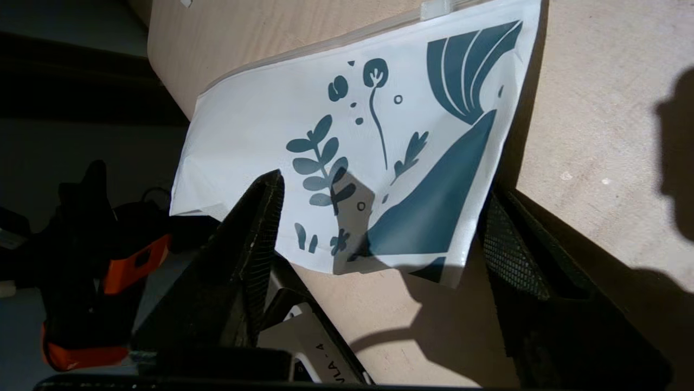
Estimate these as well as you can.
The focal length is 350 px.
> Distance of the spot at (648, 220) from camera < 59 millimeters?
No
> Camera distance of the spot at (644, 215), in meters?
~0.103 meters
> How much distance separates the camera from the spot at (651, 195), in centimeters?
~10.1 centimeters
